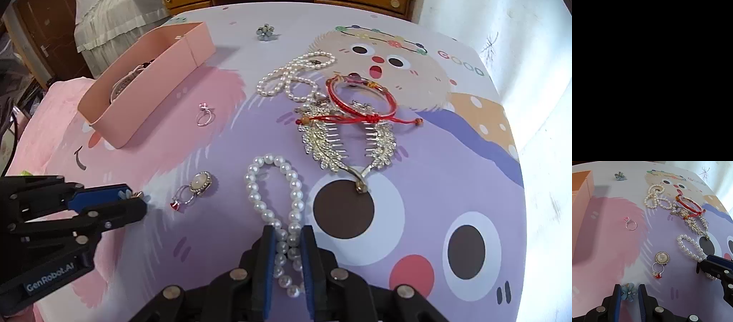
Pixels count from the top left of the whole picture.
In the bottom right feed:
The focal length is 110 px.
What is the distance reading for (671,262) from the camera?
15.9 cm

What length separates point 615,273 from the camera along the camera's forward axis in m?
0.130

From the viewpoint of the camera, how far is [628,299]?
0.384 ft

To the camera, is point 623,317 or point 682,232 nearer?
point 623,317

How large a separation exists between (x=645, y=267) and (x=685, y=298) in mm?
73

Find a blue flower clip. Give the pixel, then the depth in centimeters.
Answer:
[629, 291], 12.1 centimeters

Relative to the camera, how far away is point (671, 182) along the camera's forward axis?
0.940 feet

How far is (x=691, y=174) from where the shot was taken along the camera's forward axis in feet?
1.279

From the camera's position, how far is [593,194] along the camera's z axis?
19.3 cm

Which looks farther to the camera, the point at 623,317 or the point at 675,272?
the point at 675,272

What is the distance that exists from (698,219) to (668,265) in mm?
131

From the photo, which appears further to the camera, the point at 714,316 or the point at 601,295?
the point at 714,316

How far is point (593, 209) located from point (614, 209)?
3.7cm

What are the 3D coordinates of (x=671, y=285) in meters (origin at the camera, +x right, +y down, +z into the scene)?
(0.027, 0.057, 0.142)

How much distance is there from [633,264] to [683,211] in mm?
136

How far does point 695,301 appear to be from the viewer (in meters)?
0.140

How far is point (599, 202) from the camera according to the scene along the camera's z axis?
0.183 m

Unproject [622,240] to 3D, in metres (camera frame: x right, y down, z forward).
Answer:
(-0.042, -0.002, 0.156)
